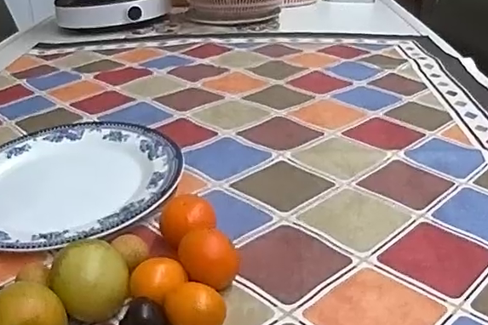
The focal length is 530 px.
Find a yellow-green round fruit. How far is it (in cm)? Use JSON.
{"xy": [88, 273], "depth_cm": 28.8}
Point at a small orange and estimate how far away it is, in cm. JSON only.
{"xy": [198, 311], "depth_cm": 28.8}
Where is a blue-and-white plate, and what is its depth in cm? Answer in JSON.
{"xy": [60, 185], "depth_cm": 45.3}
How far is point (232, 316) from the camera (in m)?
0.31
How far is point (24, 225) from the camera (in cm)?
39.5
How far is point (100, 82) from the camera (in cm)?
71.1
